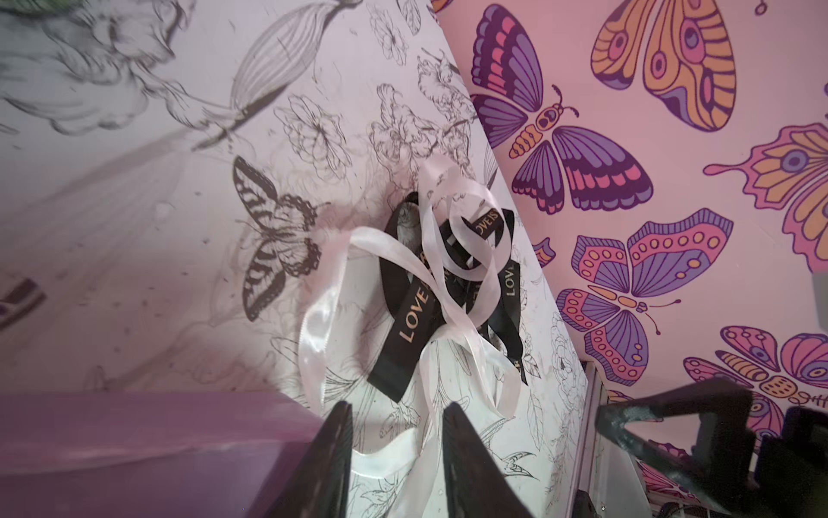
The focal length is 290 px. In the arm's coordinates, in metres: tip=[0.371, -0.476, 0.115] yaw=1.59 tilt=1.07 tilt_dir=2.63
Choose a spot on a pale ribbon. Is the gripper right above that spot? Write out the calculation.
Pale ribbon: at (321, 314)
Where the gripper would land: (285, 403)
Error right in the image ≈ 0.014 m
Error up in the image ≈ 0.048 m
Image right, in the arm's axes = (cos(yaw), sin(yaw)) = (cos(1.59), sin(1.59)) = (-0.019, 1.000)
Image up, in the arm's axes = (-sin(yaw), cos(yaw)) = (-1.000, -0.019)
Move = error right × image right + error up × image up = 0.014 × (-0.019, 1.000) + 0.048 × (-1.000, -0.019) = (-0.048, 0.013) m
New position = tip + move = (0.371, -0.476) + (-0.048, 0.013) = (0.323, -0.463) m
Length of the move = √((-0.048)² + 0.013²) = 0.050 m
Lined up (within 0.02 m)? 0.050 ≥ 0.02, so no
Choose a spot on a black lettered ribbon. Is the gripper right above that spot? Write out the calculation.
Black lettered ribbon: at (412, 322)
Where the gripper would land: (285, 403)
Error right in the image ≈ 0.075 m
Error up in the image ≈ 0.047 m
Image right, in the arm's axes = (cos(yaw), sin(yaw)) = (cos(1.59), sin(1.59)) = (-0.019, 1.000)
Image up, in the arm's axes = (-sin(yaw), cos(yaw)) = (-1.000, -0.019)
Move = error right × image right + error up × image up = 0.075 × (-0.019, 1.000) + 0.047 × (-1.000, -0.019) = (-0.048, 0.074) m
New position = tip + move = (0.371, -0.476) + (-0.048, 0.074) = (0.323, -0.402) m
Length of the move = √((-0.048)² + 0.074²) = 0.088 m
Lined up (within 0.02 m)? 0.088 ≥ 0.02, so no
